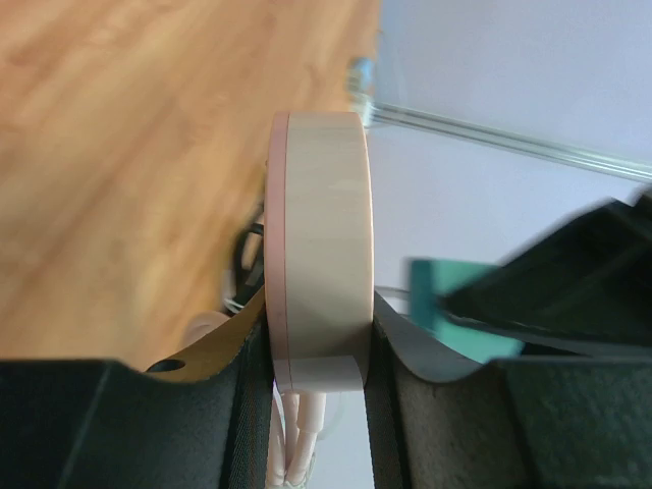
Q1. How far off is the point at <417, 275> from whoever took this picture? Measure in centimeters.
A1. Around 17.3 centimeters

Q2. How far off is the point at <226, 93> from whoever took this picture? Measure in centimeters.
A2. Around 28.4 centimeters

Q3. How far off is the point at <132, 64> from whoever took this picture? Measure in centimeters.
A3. Around 19.2 centimeters

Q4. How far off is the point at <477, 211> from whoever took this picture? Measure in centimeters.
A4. Around 86.1 centimeters

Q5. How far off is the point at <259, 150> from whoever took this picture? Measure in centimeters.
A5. Around 36.7 centimeters

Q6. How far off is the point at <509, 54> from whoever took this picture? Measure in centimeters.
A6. Around 74.9 centimeters

